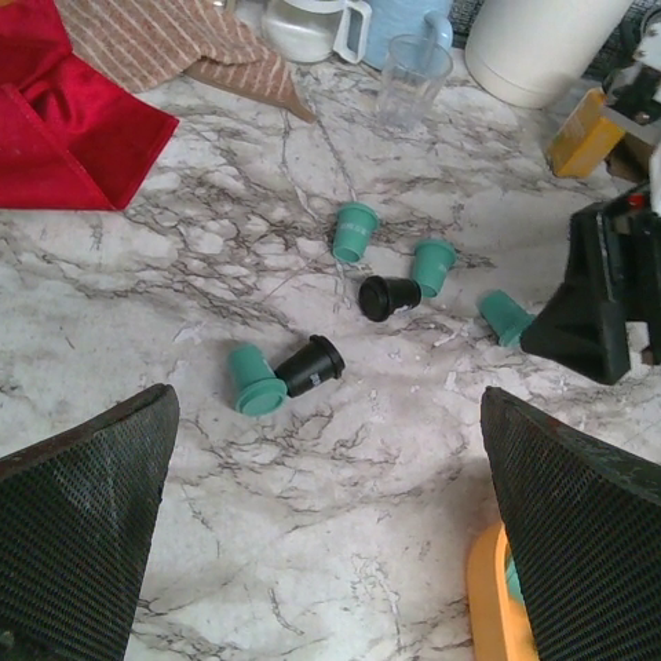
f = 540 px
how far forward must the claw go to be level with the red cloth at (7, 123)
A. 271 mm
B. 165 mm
A.
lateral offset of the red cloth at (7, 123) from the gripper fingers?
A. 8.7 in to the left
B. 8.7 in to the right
A.
